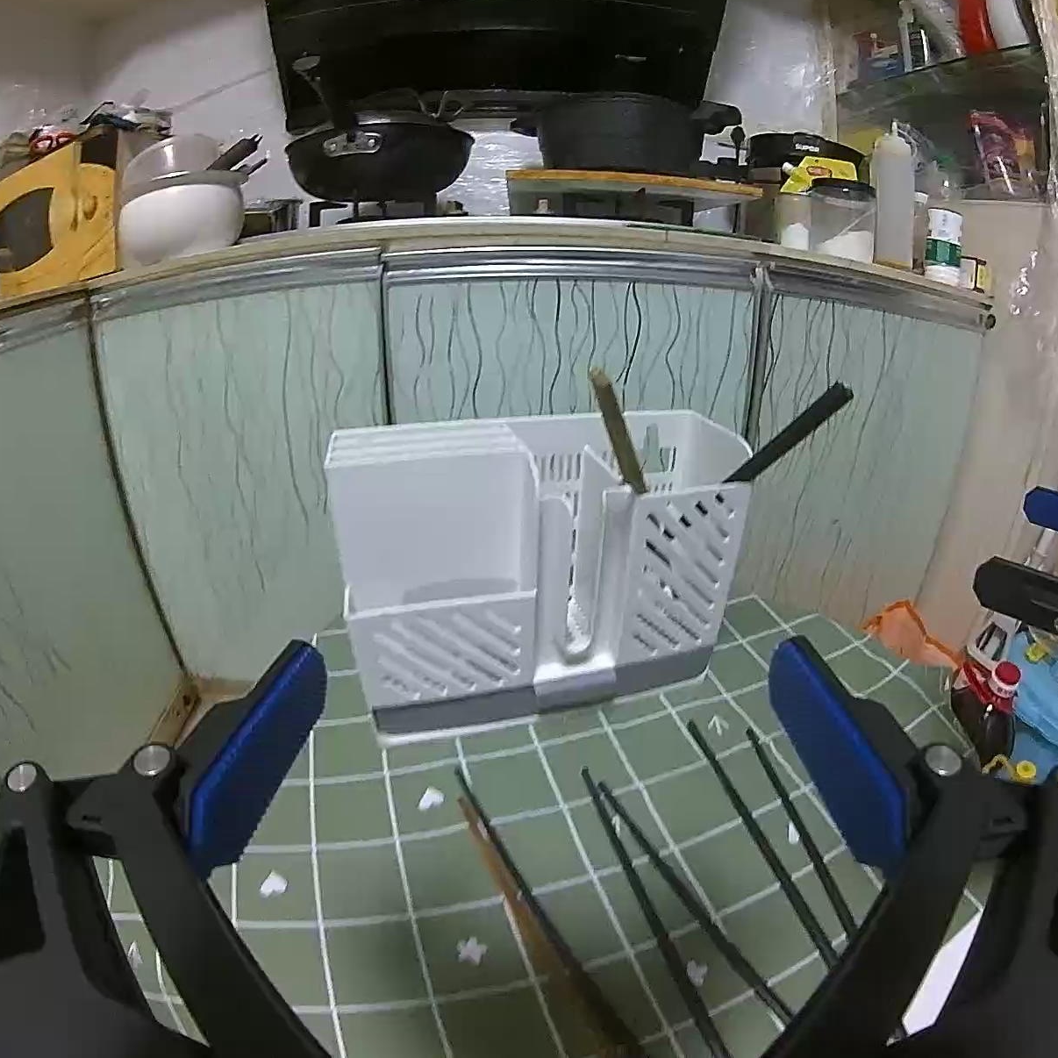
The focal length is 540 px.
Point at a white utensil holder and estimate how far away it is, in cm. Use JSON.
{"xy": [605, 592], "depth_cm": 31.4}
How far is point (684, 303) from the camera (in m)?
0.60
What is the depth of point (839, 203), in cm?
61.2
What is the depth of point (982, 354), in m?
0.63
